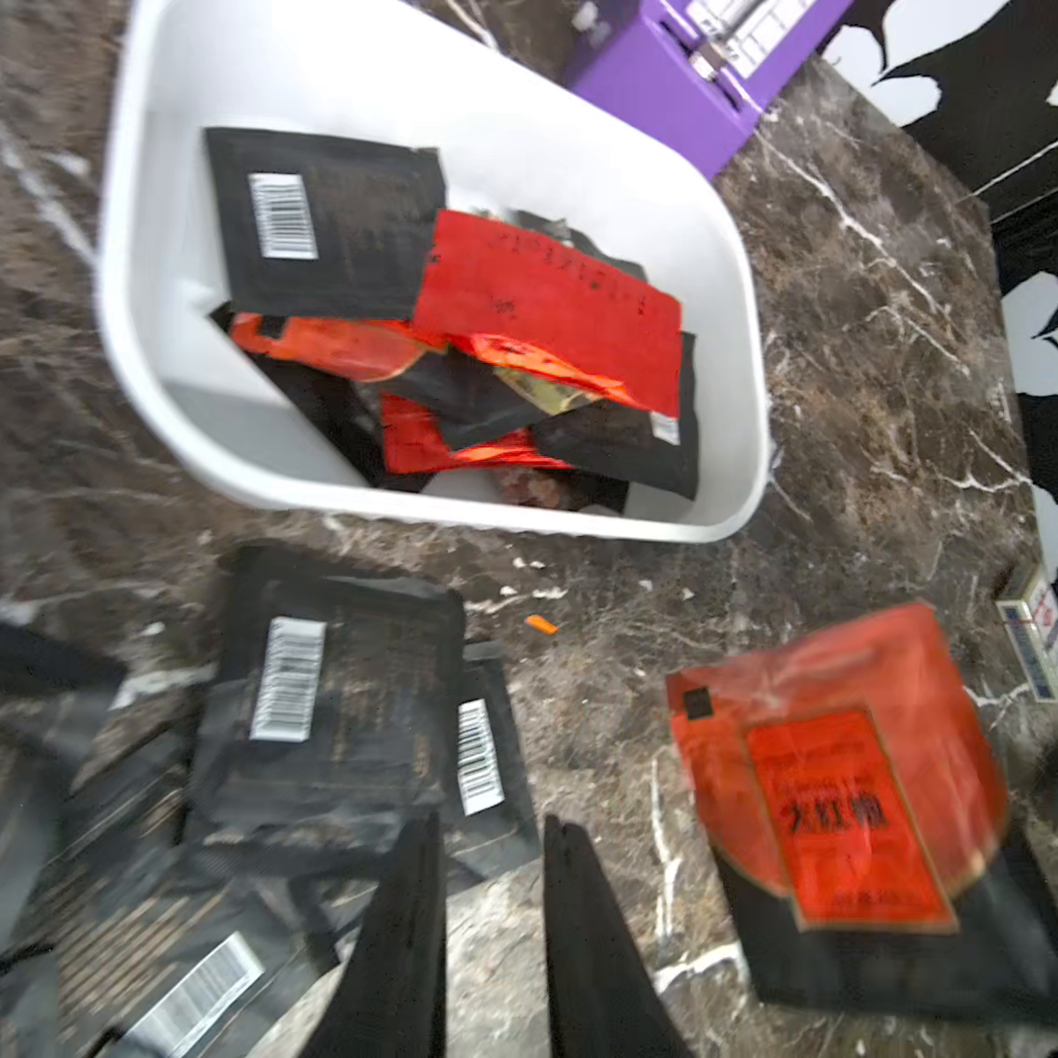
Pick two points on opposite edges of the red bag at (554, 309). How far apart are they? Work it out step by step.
True size: about 10.6 cm
Edge pixels: (425, 271), (681, 348)
Apparent size = sqrt((681 - 425)^2 + (348 - 271)^2) = 267 px
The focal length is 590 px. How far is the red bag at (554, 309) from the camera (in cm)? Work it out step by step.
Distance = focal length * true size / apparent size = 590 * 10.6 / 267 = 23.4 cm
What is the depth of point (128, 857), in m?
0.17
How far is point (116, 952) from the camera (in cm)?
16.6
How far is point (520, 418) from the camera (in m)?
0.22
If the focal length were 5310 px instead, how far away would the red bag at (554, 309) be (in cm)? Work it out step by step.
Distance = focal length * true size / apparent size = 5310 * 10.6 / 267 = 210.8 cm
